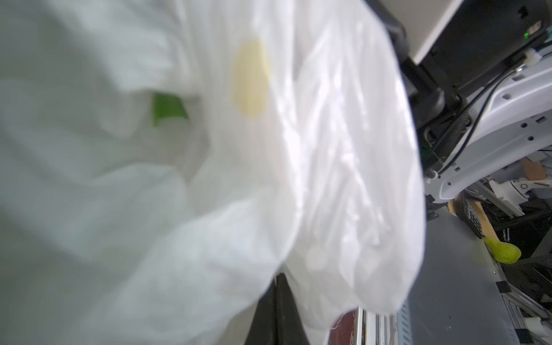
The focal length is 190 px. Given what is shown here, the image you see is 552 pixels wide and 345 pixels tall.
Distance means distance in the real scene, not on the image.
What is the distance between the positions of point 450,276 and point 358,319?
0.369m

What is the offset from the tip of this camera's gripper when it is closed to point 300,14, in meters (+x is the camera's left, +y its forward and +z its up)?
(-0.006, -0.050, 0.085)

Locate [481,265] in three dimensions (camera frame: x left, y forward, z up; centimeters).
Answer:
(-65.1, 60.9, -27.8)

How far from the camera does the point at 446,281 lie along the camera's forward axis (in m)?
0.495

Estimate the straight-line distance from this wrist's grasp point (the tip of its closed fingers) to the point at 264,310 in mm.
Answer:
26

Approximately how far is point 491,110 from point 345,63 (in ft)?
0.738

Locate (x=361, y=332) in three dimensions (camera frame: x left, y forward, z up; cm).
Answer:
(-14.5, 32.5, -25.3)

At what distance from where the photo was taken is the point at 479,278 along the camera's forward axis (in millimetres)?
570

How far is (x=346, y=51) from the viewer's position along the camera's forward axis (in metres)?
0.050

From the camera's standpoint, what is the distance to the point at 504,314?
0.527 meters

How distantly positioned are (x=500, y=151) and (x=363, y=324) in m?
0.331

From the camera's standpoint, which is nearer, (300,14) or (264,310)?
(300,14)

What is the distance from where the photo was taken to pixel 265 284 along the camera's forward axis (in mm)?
78

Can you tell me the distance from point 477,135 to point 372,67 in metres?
0.242

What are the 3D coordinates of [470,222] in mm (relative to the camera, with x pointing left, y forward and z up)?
(-713, 705, -172)

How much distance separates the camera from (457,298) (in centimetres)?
47.7

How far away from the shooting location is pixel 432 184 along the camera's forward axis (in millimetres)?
351

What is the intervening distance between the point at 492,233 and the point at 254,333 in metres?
1.114

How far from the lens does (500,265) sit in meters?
0.671

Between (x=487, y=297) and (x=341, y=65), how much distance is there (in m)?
0.833

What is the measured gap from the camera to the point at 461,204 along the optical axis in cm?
73.9
